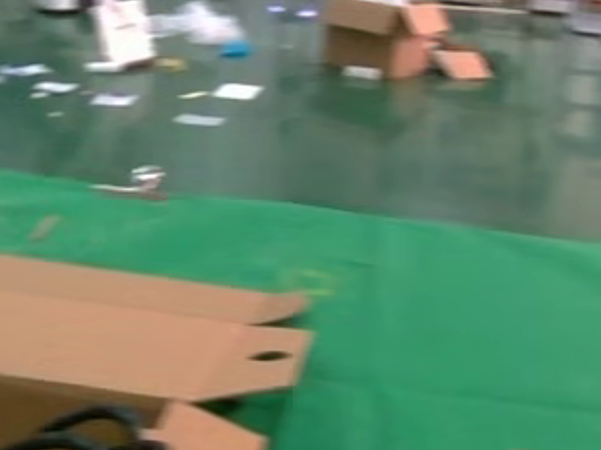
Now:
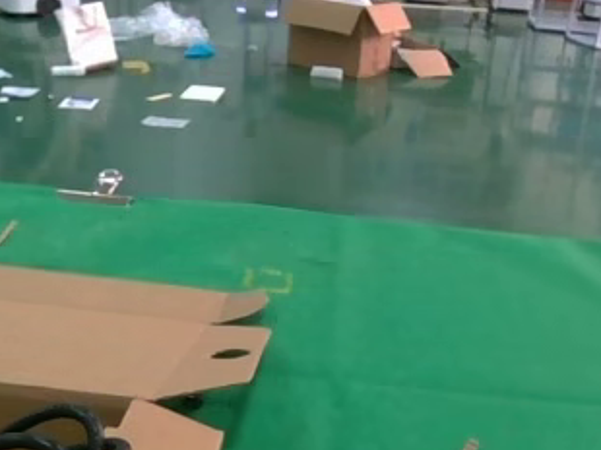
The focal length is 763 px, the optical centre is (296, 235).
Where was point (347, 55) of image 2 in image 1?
[381, 55]
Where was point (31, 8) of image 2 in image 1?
[70, 5]
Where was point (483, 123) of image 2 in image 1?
[519, 126]
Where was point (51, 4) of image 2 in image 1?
[88, 1]
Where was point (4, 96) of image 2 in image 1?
[42, 91]
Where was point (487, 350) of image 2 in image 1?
[532, 358]
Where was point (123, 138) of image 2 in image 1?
[157, 135]
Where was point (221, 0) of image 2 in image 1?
out of view
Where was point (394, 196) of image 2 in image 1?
[427, 199]
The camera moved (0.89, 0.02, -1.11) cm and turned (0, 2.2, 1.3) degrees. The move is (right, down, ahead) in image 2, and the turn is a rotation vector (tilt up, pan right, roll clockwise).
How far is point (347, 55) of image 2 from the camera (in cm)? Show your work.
Same point in image 1: (381, 55)
Lens distortion: small
Without the rotation = (381, 55) rotated by (0, -2.2, -1.3) degrees = (347, 54)
Shift in y = 54 - 55 = -1 px, too small to triangulate
Depth: about 399.6 cm
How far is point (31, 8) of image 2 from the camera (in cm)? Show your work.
Same point in image 1: (70, 5)
Lens distortion: small
Without the rotation = (70, 5) rotated by (0, -2.2, -1.3) degrees = (32, 8)
Shift in x = 32 - 31 = 1 px, too small to triangulate
Depth: about 458.5 cm
